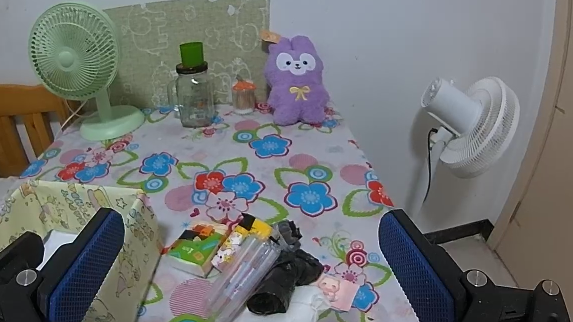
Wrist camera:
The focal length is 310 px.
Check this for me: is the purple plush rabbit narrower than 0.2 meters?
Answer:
yes
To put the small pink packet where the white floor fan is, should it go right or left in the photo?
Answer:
right
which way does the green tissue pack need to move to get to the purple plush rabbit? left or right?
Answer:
right
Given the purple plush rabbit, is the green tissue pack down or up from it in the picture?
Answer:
down
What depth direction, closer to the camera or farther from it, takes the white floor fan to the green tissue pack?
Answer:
closer
